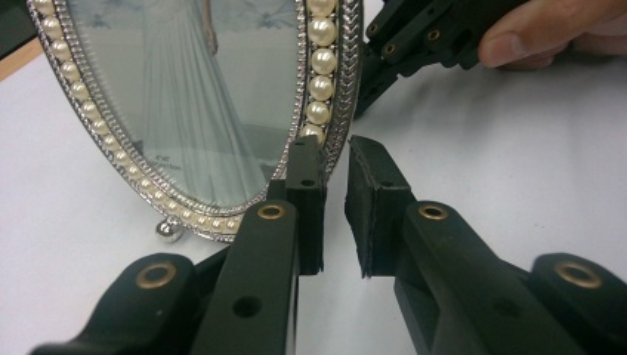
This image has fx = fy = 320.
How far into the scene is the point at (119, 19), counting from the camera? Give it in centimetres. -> approximately 12.6 centimetres
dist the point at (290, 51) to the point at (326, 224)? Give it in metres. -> approximately 0.084 metres
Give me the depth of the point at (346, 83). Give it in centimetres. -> approximately 10.1 centimetres
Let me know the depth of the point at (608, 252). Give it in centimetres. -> approximately 13.1 centimetres
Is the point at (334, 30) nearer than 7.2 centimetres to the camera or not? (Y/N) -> N
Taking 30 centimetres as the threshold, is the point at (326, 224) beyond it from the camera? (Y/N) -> N
